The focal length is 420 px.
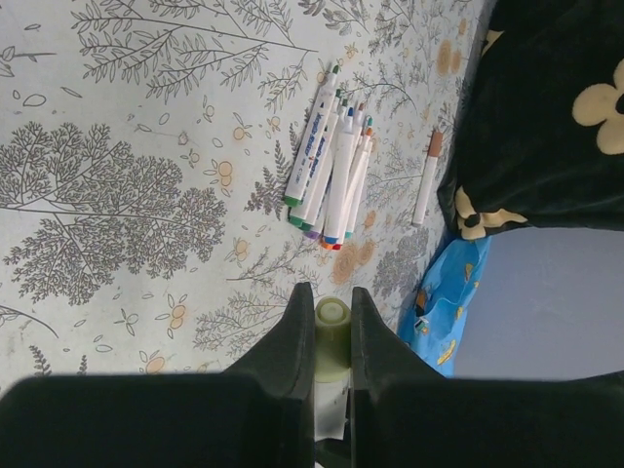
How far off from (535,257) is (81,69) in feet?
2.394

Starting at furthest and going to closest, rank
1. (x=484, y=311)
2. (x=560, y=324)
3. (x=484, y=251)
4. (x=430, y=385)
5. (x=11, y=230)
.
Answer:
(x=484, y=311) → (x=560, y=324) → (x=484, y=251) → (x=11, y=230) → (x=430, y=385)

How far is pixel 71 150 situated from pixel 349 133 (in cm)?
20.0

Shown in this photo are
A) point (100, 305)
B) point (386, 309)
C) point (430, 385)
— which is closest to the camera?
point (430, 385)

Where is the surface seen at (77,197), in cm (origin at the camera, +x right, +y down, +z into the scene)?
(-11.0, -1.7, 20.6)

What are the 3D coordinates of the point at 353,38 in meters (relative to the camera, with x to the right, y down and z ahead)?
(0.034, -0.156, 0.333)

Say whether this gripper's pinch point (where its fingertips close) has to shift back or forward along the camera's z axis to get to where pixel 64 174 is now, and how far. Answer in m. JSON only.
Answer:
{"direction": "forward", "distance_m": 0.050}

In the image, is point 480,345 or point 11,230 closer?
point 11,230

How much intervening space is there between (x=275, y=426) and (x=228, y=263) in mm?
255

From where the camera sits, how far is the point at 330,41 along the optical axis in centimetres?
31.2

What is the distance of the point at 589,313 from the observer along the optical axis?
0.670 meters

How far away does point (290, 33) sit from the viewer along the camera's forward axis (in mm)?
280

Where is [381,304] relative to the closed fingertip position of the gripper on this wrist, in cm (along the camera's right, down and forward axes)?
(8.2, 7.1, 39.0)

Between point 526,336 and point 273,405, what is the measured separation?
2.672ft

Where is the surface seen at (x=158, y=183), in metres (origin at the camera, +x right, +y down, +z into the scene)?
(-0.084, -0.028, 0.237)

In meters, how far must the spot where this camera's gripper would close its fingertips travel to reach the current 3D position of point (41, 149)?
0.143

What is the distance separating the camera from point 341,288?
438 millimetres

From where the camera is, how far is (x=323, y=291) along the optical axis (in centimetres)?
41.1

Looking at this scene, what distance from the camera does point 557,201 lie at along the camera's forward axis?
20.78 inches

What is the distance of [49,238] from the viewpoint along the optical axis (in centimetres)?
20.1

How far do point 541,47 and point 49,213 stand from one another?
1.751ft

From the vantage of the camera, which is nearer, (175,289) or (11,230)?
(11,230)

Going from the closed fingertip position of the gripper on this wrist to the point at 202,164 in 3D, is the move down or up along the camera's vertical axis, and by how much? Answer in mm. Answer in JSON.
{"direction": "up", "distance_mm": 62}

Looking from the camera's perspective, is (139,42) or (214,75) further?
(214,75)

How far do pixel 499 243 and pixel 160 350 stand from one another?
646mm

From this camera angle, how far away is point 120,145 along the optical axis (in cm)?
21.4

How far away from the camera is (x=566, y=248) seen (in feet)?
2.231
